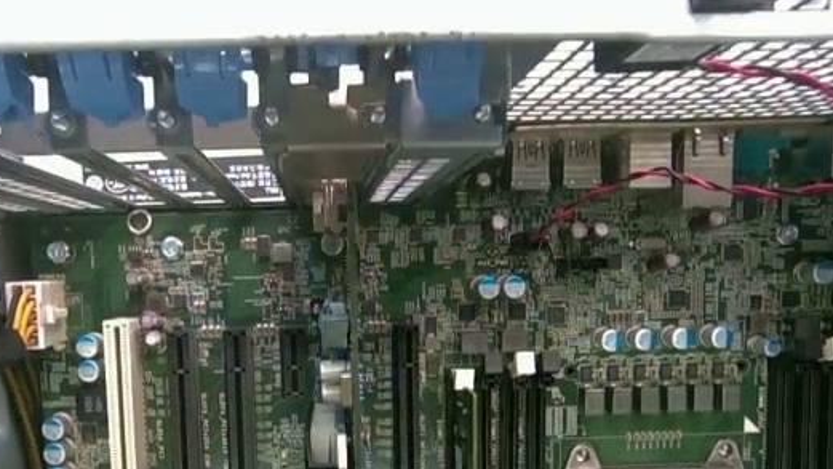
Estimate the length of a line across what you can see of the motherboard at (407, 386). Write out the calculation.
Real span ≈ 27.4 cm
Endpoints: (41, 368), (766, 404)
Span in pixels = √((766 − 41)² + (404 − 368)²) = 726 px
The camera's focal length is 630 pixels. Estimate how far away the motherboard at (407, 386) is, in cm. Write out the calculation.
Distance from the camera = focal length × real span ÷ span in pixels = 630 × 27.4 ÷ 726 = 23.8 cm
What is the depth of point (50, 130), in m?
0.120
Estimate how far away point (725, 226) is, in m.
0.233
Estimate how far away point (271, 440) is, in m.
0.236
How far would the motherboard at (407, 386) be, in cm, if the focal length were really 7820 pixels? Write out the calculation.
Distance from the camera = focal length × real span ÷ span in pixels = 7820 × 27.4 ÷ 726 = 295.1 cm
